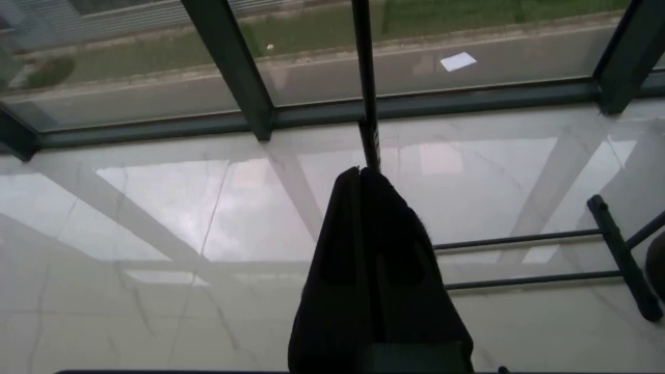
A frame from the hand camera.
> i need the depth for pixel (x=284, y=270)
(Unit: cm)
approx. 121.7 cm
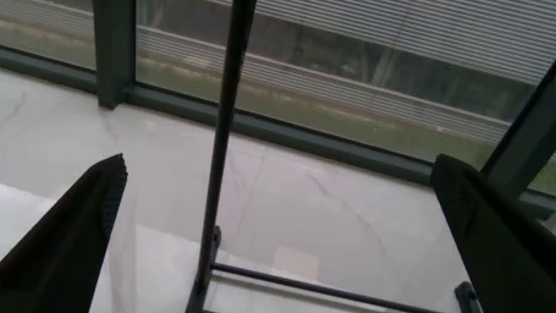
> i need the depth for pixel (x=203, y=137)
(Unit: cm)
approx. 145.6 cm
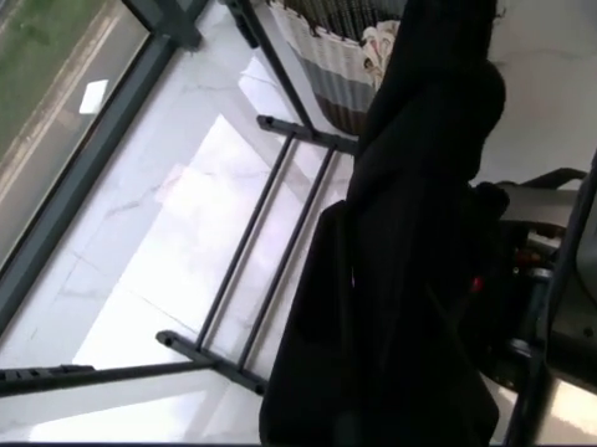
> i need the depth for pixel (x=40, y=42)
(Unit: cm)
approx. 121.1 cm
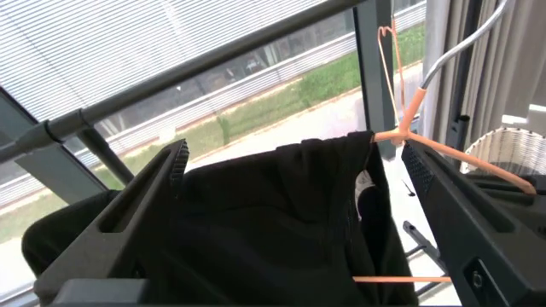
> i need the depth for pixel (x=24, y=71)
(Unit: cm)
approx. 103.4 cm
